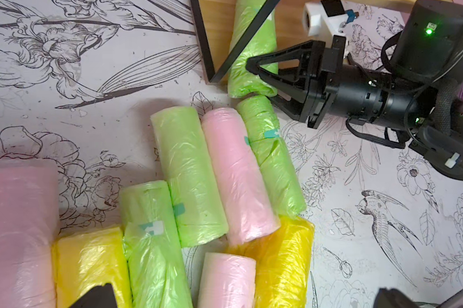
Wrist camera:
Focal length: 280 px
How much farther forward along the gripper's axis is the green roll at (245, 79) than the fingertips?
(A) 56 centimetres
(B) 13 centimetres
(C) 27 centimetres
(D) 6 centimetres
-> C
